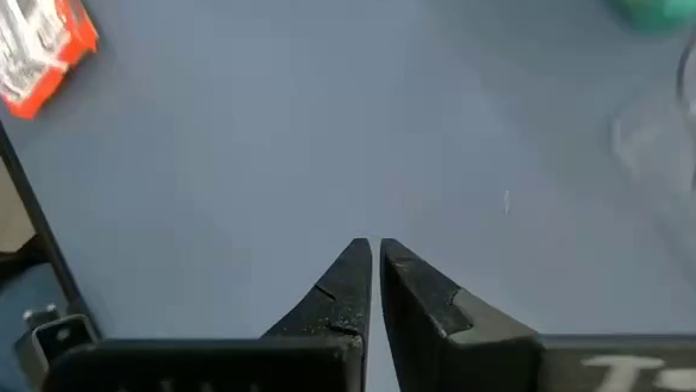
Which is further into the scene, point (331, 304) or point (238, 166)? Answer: point (238, 166)
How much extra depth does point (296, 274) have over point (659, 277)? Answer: 63 mm
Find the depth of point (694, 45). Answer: 235 mm
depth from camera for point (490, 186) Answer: 263 mm
